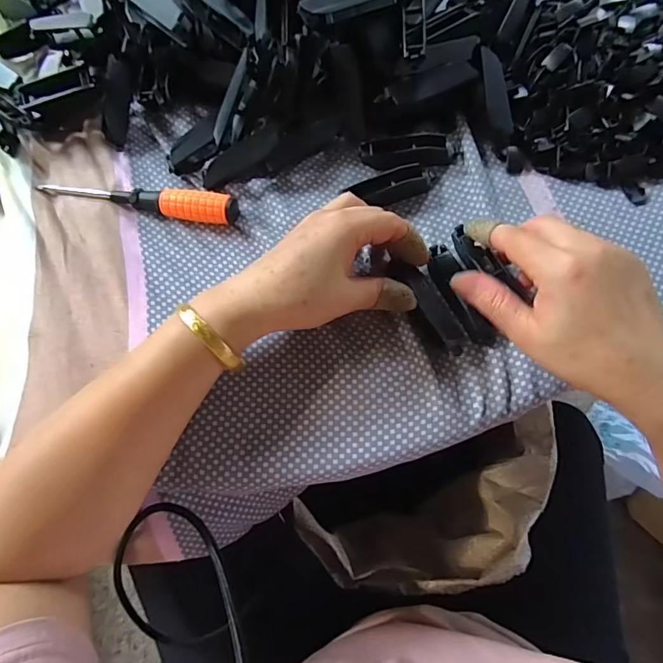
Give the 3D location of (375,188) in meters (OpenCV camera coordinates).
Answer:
(0.032, -0.104, 0.327)

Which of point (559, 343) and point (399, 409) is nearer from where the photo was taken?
point (559, 343)

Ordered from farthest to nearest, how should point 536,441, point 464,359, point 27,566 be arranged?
point 536,441 → point 464,359 → point 27,566

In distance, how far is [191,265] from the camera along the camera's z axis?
330 mm

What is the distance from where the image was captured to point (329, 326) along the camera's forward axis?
30.6 cm

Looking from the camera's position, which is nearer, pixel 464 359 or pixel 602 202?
pixel 464 359

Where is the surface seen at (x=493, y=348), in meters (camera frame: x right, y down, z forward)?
(0.109, 0.012, 0.301)

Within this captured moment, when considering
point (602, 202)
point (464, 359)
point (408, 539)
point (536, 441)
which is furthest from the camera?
point (408, 539)

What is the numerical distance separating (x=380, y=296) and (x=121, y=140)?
0.250m

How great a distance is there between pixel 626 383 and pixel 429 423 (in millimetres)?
110

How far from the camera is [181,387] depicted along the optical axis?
0.255 meters

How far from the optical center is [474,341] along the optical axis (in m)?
0.304

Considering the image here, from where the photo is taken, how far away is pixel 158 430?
25.7 centimetres

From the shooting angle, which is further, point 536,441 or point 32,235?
point 536,441

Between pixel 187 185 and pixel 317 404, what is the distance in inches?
7.94

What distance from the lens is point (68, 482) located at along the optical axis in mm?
232

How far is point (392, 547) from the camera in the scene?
537mm

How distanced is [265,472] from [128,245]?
194 mm

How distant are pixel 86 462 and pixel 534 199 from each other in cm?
34.1

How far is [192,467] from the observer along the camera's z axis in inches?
11.19

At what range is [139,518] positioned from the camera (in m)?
0.321

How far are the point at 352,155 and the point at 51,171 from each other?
9.49 inches

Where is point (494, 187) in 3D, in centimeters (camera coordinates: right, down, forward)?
(12.3, -10.9, 33.8)
